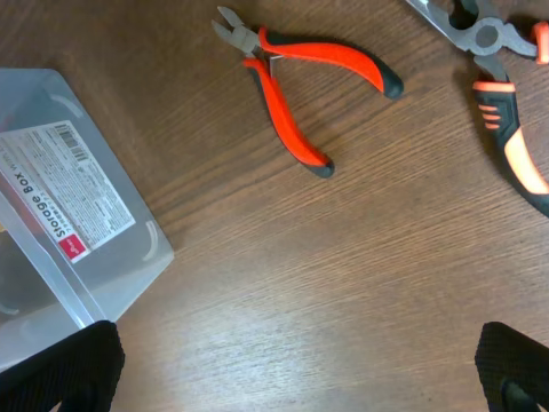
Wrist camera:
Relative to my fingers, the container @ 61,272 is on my left.
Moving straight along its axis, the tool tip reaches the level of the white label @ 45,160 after 13.8 cm.
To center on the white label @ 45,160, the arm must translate left.
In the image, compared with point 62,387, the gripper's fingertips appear higher.
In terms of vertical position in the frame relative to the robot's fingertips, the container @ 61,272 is further up.
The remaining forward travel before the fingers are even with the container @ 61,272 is 9.3 cm.
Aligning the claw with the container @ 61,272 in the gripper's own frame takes 12.8 cm left and 4.5 cm down.
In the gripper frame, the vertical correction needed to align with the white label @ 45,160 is 0.4 cm up.
